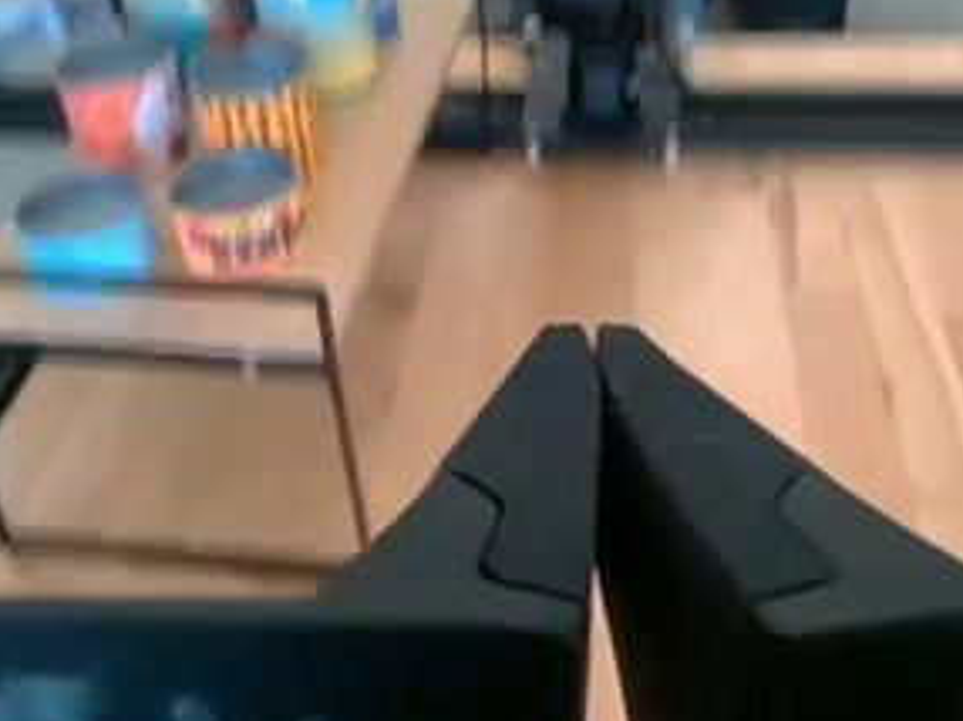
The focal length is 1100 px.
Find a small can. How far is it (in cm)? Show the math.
Location: (116, 69)
Edge pixels: (64, 107), (178, 96)
Span in the image = √((178 - 64)² + (107 - 96)²) = 115 px
Actual span ≈ 5.9 cm
Depth = focal length × actual span / span in the image = 1100 × 5.9 / 115 = 56.4 cm
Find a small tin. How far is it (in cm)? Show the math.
Location: (85, 227)
Edge pixels: (18, 231), (153, 225)
Span in the image = √((153 - 18)² + (231 - 225)²) = 135 px
Actual span ≈ 5.9 cm
Depth = focal length × actual span / span in the image = 1100 × 5.9 / 135 = 48.1 cm
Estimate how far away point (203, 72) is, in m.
0.568
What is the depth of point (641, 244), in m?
0.763
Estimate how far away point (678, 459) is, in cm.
7.8
